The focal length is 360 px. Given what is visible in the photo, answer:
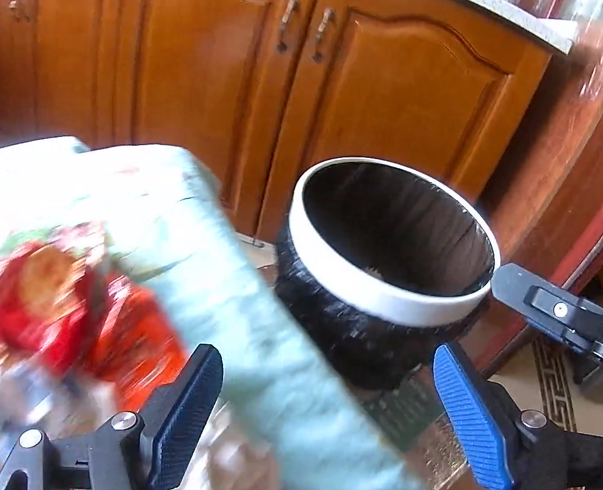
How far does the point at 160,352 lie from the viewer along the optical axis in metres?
0.16

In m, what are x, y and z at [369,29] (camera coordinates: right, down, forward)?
(0.115, -0.390, 0.561)

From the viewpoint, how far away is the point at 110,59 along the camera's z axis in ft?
2.29

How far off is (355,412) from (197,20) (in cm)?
73.7

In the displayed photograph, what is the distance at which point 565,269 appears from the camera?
0.42 metres

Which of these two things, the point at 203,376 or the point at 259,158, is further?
the point at 259,158

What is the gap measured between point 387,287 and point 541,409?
0.93 meters

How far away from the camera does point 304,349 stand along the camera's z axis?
21.7 cm

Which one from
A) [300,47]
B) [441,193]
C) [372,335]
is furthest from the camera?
[300,47]

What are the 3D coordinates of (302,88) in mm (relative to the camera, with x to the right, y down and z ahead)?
(-2, -306, 661)

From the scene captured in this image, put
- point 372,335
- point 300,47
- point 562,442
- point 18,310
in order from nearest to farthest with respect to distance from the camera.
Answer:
1. point 562,442
2. point 18,310
3. point 372,335
4. point 300,47

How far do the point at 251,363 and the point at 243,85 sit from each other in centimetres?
63.2

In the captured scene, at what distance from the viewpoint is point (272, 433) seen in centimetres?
17.2

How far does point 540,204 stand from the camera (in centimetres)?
57.9

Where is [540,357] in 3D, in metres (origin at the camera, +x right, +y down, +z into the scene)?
(0.761, 0.359, 0.932)

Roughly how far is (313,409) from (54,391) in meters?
0.14

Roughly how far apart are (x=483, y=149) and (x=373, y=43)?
0.983ft

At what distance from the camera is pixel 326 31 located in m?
0.58

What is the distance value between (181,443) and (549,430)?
89 mm

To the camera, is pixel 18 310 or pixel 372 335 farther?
pixel 372 335

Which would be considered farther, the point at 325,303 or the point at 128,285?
the point at 325,303

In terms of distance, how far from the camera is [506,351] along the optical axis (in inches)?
19.96

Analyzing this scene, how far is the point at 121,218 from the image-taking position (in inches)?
10.56
